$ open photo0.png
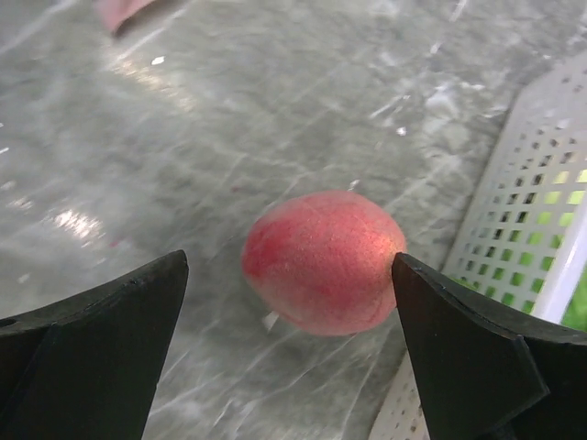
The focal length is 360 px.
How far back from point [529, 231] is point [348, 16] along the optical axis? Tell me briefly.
by 4 cm

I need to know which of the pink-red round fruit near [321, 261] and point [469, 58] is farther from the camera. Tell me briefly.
Point [469, 58] is the more distant one.

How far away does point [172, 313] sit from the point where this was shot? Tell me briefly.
Roughly 14 cm from the viewpoint.

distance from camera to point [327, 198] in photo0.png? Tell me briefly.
It's 16 cm away.

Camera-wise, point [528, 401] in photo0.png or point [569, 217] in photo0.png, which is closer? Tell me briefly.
The closer one is point [528, 401] in photo0.png.

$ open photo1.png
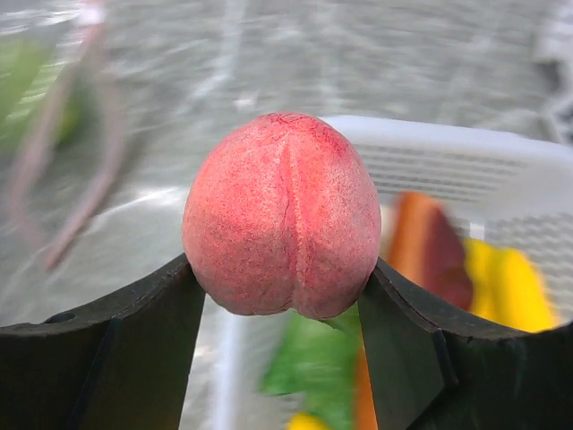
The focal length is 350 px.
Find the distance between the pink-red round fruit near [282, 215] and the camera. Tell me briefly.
The depth is 10 cm.

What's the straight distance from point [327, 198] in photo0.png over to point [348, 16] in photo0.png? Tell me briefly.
Straight line: 11 cm.

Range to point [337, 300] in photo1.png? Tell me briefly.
I'd estimate 12 cm.

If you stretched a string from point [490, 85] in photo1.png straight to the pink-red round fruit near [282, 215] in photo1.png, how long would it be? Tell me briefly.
roughly 38 cm

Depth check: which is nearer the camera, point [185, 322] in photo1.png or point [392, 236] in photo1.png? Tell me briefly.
point [185, 322] in photo1.png

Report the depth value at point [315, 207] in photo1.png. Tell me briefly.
Looks like 10 cm.

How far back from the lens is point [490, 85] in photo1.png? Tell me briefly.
38 cm, roughly.

